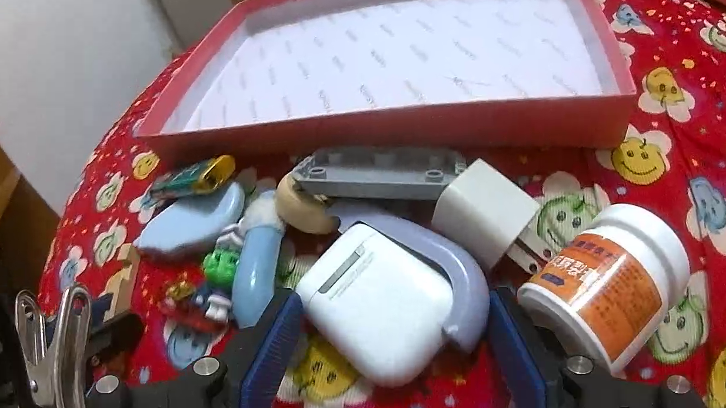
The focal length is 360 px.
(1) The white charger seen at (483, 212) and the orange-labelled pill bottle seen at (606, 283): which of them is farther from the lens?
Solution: The white charger is the farther one.
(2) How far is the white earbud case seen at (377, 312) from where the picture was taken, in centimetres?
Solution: Depth: 11.1 cm.
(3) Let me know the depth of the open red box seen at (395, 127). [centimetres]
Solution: Maybe 14.9 cm.
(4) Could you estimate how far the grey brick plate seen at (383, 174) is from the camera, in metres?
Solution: Depth: 0.137 m.
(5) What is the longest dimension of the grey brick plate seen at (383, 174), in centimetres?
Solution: 6.7 cm.
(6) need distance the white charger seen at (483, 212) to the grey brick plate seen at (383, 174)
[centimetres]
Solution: I get 4.2 cm.
